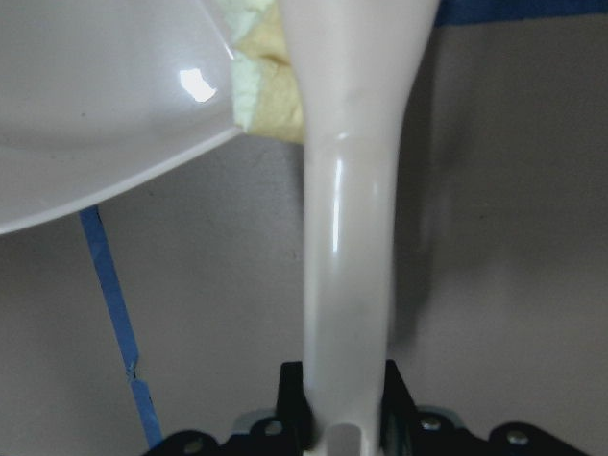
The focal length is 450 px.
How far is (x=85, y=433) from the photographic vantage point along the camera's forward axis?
0.834ft

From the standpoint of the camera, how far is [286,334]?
200 mm

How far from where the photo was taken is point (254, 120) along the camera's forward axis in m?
0.121

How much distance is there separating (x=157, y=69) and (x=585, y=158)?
0.497ft

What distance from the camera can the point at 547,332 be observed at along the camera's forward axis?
17.7cm

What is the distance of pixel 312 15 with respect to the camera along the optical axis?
10.3cm

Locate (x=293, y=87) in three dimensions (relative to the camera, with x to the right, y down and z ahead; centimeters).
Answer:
(-0.3, -3.7, 11.7)

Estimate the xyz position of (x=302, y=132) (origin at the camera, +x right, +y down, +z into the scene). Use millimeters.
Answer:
(-1, -26, 122)

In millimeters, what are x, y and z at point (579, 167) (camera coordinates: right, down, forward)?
(93, -20, 150)

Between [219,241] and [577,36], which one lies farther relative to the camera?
[219,241]

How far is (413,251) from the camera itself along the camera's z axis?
0.566ft

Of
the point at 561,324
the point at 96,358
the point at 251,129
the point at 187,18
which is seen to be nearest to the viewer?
the point at 251,129

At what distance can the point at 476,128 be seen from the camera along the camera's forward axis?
0.151 m

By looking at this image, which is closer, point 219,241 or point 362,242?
point 362,242

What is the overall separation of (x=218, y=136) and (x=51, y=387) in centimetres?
18.4

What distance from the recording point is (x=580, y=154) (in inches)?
5.83

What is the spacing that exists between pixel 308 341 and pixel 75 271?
13.4 cm

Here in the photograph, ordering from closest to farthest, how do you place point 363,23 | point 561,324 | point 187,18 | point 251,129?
point 363,23 < point 251,129 < point 187,18 < point 561,324

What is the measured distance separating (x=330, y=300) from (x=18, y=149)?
14.2 centimetres

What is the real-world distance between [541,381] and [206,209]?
0.157 meters

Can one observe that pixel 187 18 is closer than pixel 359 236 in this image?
No

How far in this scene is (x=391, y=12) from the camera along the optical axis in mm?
100

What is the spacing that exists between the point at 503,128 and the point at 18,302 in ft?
0.762
